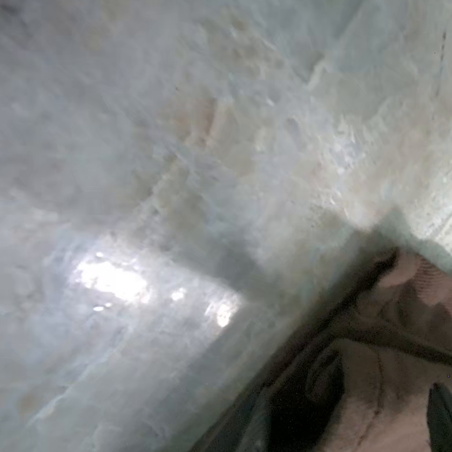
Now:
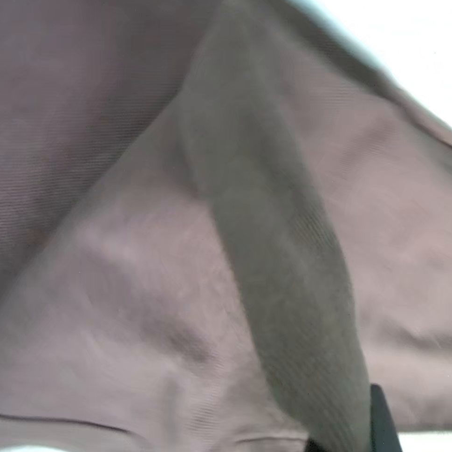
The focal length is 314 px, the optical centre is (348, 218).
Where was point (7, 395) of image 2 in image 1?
out of view
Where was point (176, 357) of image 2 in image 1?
out of view
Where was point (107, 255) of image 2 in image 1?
out of view
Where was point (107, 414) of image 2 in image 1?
out of view
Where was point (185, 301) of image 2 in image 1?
out of view
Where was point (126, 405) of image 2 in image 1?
out of view
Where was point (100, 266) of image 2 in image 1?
out of view
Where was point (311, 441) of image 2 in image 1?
on the gripper
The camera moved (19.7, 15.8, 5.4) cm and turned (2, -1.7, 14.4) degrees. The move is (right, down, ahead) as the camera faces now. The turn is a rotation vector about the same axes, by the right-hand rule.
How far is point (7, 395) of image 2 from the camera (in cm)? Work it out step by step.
Same point in image 1: out of view, so can't triangulate
Estimated depth: about 14.2 cm
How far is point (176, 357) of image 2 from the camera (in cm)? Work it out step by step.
Same point in image 1: out of view, so can't triangulate
Estimated depth: about 16.2 cm
